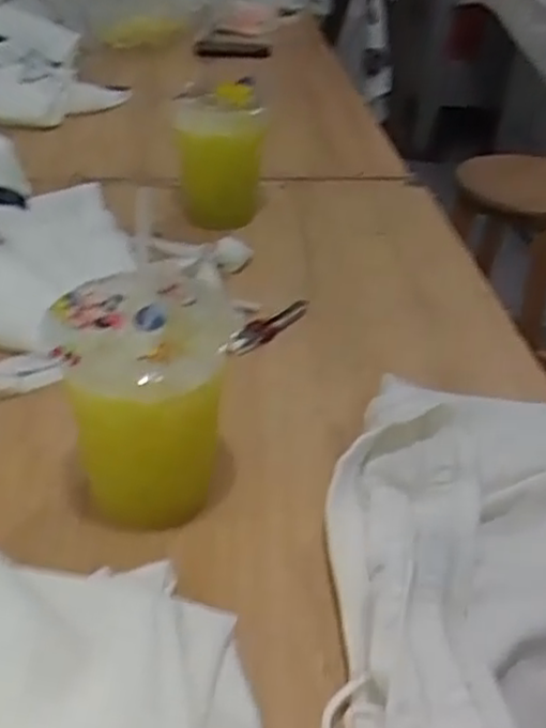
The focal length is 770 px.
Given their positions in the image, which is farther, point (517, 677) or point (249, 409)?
point (249, 409)

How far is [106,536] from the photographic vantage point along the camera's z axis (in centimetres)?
50.7

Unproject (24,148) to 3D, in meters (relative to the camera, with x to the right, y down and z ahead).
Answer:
(-0.369, -0.321, 1.120)

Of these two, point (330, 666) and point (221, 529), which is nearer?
point (330, 666)

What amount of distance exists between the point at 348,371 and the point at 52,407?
0.859ft

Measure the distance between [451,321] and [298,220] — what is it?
0.222 meters

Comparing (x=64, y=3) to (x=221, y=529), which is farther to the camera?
(x=64, y=3)

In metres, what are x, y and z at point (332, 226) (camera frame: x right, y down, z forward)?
(0.069, -0.160, 0.882)

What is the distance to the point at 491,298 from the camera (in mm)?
800

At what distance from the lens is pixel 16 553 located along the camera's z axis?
0.501 m

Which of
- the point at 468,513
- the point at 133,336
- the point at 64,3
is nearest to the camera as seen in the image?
the point at 133,336

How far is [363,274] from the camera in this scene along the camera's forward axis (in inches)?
32.30

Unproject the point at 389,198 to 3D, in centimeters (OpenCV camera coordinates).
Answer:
(14.4, -20.6, 94.7)

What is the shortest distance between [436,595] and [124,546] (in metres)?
0.197

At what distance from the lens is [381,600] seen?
1.423 feet

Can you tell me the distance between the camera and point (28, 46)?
1231 mm

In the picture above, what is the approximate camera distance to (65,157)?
114.3 cm

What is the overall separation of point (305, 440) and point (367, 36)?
202.0 cm

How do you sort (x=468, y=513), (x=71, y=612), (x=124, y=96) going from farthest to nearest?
(x=124, y=96)
(x=468, y=513)
(x=71, y=612)

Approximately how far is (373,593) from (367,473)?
10.8 centimetres

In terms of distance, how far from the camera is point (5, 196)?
782mm

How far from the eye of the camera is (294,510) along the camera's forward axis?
54.4 cm

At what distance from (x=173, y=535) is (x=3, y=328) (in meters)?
0.281
